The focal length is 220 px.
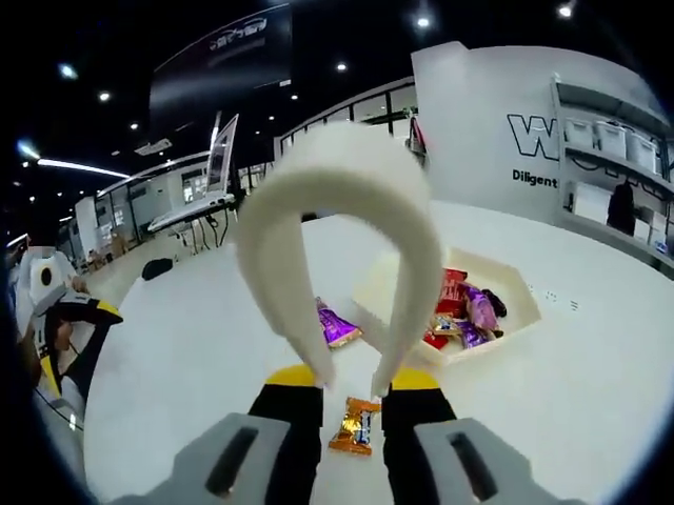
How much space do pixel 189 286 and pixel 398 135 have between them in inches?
142.38

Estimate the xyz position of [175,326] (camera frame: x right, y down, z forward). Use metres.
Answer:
(-0.240, 0.085, 0.228)

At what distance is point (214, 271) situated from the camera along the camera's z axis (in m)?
0.388

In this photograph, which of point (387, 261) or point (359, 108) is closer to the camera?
point (387, 261)

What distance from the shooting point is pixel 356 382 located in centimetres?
16.3

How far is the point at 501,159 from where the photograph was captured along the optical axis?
1.739 metres

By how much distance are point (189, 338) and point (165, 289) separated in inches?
8.09

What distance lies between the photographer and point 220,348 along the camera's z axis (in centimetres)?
19.9

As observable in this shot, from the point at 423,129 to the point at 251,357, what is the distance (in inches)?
105.57

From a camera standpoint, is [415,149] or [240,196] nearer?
[240,196]

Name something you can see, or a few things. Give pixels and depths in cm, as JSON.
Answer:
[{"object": "purple packet", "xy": [340, 326], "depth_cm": 20.6}, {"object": "small orange-gold wrapped candy", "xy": [355, 427], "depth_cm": 11.3}, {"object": "cream container", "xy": [517, 285], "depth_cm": 21.4}]

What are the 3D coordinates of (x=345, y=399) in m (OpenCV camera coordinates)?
(-0.003, 0.102, 0.147)

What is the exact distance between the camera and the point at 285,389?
7.7 centimetres

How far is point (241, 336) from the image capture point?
8.62 inches

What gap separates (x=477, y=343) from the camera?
0.521 ft

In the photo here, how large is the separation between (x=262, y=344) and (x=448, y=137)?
259.5 cm

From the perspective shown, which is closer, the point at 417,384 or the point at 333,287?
the point at 417,384

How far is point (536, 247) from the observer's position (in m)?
0.376
